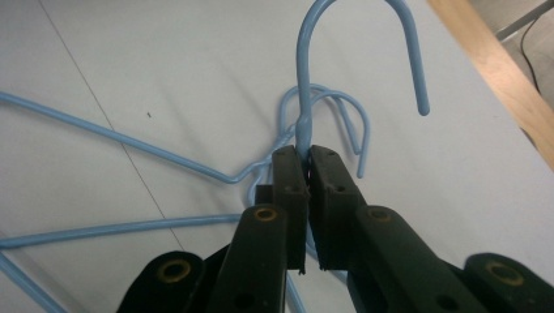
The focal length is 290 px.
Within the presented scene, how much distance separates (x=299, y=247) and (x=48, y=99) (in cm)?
16.4

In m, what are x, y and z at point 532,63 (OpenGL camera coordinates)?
(1.298, 0.471, -1.432)

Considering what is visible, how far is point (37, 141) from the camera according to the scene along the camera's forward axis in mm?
149

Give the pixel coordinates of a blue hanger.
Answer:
(98, 228)

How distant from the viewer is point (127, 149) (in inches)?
6.34

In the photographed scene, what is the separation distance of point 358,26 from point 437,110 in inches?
3.83

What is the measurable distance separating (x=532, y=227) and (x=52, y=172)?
13.56 inches

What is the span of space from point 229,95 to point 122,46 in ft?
0.237

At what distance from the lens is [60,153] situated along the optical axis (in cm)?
15.1

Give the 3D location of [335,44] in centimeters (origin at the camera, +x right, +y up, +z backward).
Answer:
(4.7, 8.9, -22.7)

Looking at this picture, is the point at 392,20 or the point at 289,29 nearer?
the point at 289,29

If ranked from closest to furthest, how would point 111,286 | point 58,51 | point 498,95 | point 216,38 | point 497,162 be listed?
point 111,286 → point 58,51 → point 216,38 → point 497,162 → point 498,95

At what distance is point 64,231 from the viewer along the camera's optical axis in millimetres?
141

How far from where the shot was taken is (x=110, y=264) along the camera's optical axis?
0.471 feet

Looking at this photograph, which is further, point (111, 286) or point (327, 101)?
point (327, 101)

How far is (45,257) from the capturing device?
0.448 feet

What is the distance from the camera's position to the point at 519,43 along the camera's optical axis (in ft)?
4.714

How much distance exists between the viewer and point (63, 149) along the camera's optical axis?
0.151 meters
